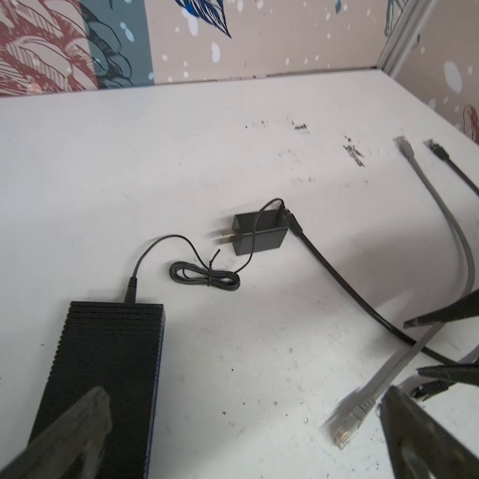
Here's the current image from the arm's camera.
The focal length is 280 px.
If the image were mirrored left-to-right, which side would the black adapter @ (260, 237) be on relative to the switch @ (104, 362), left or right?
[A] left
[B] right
[A] left

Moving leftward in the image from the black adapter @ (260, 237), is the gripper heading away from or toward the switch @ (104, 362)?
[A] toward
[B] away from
[A] toward

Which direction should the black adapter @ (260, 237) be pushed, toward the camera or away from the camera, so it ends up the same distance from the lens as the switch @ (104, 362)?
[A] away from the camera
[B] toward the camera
[B] toward the camera

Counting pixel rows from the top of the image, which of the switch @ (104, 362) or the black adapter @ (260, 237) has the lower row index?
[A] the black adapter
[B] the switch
[A] the black adapter

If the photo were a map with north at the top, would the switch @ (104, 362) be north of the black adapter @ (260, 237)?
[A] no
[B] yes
[A] no

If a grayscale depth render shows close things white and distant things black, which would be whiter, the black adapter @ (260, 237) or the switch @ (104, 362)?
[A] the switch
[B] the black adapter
[A] the switch

